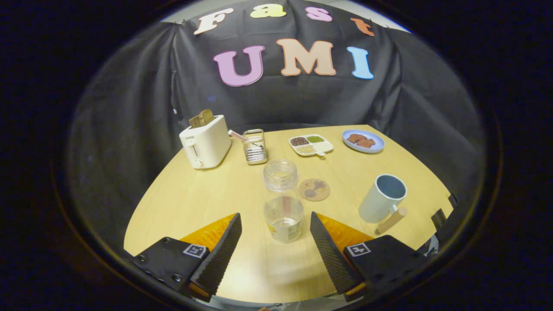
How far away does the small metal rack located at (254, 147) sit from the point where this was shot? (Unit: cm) 44.4 centimeters
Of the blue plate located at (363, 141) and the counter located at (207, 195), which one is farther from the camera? The blue plate
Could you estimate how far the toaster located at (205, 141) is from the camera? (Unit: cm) 38.6 centimeters
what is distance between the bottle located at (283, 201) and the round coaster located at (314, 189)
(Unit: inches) 8.5 inches
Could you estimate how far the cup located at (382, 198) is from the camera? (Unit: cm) 19.9 centimeters
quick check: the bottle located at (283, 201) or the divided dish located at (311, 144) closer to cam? The bottle
